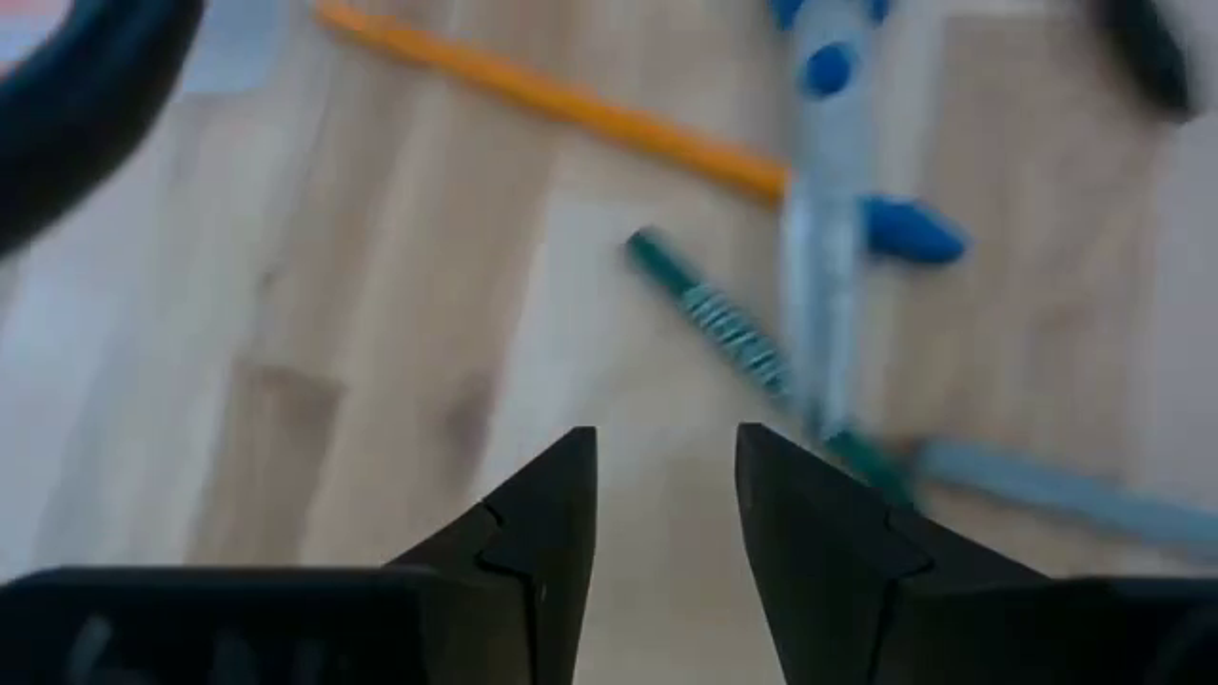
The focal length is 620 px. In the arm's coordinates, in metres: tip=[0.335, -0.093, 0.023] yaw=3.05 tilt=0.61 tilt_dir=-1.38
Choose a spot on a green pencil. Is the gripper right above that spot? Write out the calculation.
Green pencil: pixel (708, 314)
Spot straight below the gripper: (685, 465)
Error right in the picture ≈ 0.007 m
Error up in the picture ≈ 0.033 m
Picture right, in the arm's axes = (cos(yaw), sin(yaw)) = (cos(3.05), sin(3.05)) = (-0.996, 0.091)
Picture up, in the arm's axes = (-sin(yaw), cos(yaw)) = (-0.091, -0.996)
Move = error right · picture right + error up · picture up = 0.007 · (-0.996, 0.091) + 0.033 · (-0.091, -0.996) = (-0.010, -0.032) m
Goal = tip + move = (0.335, -0.093) + (-0.010, -0.032) = (0.325, -0.125) m
Length of the move = √((-0.010)² + (-0.032)²) = 0.034 m
Lined up (within 0.02 m)? 0.034 ≥ 0.02, so no
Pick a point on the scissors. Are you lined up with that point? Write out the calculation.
Scissors: pixel (838, 212)
Spot straight below the gripper: (685, 465)
Error right in the picture ≈ 0.035 m
Error up in the picture ≈ 0.051 m
Picture right, in the arm's axes = (cos(yaw), sin(yaw)) = (cos(3.05), sin(3.05)) = (-0.996, 0.091)
Picture up, in the arm's axes = (-sin(yaw), cos(yaw)) = (-0.091, -0.996)
Move = error right · picture right + error up · picture up = 0.035 · (-0.996, 0.091) + 0.051 · (-0.091, -0.996) = (-0.040, -0.048) m
Goal = tip + move = (0.335, -0.093) + (-0.040, -0.048) = (0.295, -0.141) m
Length of the move = √((-0.040)² + (-0.048)²) = 0.062 m
Lined up (within 0.02 m)? 0.062 ≥ 0.02, so no
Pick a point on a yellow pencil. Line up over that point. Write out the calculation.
Yellow pencil: pixel (554, 99)
Spot straight below the gripper: (685, 465)
Error right in the picture ≈ -0.030 m
Error up in the picture ≈ 0.094 m
Picture right, in the arm's axes = (cos(yaw), sin(yaw)) = (cos(3.05), sin(3.05)) = (-0.996, 0.091)
Picture up, in the arm's axes = (-sin(yaw), cos(yaw)) = (-0.091, -0.996)
Move = error right · picture right + error up · picture up = -0.030 · (-0.996, 0.091) + 0.094 · (-0.091, -0.996) = (0.021, -0.096) m
Goal = tip + move = (0.335, -0.093) + (0.021, -0.096) = (0.356, -0.189) m
Length of the move = √(0.021² + (-0.096)²) = 0.098 m
Already lined up (within 0.02 m)? 0.098 ≥ 0.02, so no
